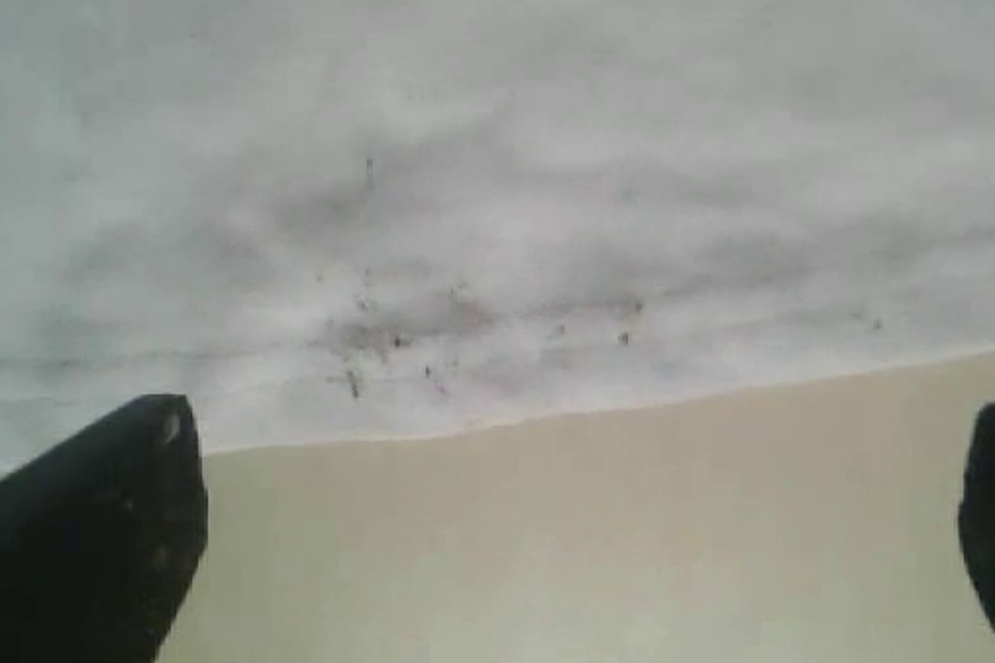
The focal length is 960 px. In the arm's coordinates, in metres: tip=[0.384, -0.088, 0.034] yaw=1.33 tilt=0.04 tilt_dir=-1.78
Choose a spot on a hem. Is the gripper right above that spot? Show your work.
Hem: pixel (607, 405)
Spot straight below the gripper: (589, 290)
Offset right in the picture ≈ 0.004 m
Offset up in the picture ≈ -0.023 m
Picture right, in the arm's axes = (cos(yaw), sin(yaw)) = (cos(1.33), sin(1.33)) = (0.238, 0.971)
Picture up, in the arm's axes = (-sin(yaw), cos(yaw)) = (-0.971, 0.238)
Move = offset right × picture right + offset up × picture up = 0.004 × (0.238, 0.971) + (-0.023) × (-0.971, 0.238) = (0.023, -0.002) m
New position = tip + move = (0.384, -0.088) + (0.023, -0.002) = (0.407, -0.090) m
Distance to move = √(0.023² + (-0.002)²) = 0.023 m
Lined up (within 0.02 m)? 0.023 ≥ 0.02, so no
